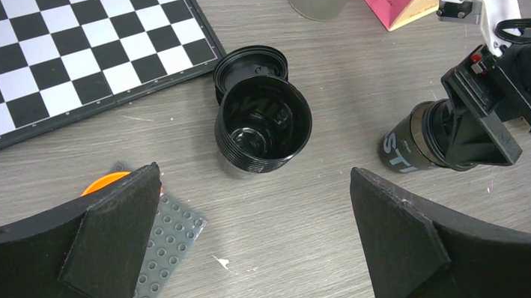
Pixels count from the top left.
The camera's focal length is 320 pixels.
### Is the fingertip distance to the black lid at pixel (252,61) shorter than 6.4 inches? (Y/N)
N

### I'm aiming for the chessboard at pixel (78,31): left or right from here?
Left

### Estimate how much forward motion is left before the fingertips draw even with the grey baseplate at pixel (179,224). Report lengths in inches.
3.1 inches

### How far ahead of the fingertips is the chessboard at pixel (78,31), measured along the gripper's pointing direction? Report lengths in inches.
11.0 inches

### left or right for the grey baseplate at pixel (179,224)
Left

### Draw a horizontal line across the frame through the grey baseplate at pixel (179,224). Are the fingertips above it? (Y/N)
Y

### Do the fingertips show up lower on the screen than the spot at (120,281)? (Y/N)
N

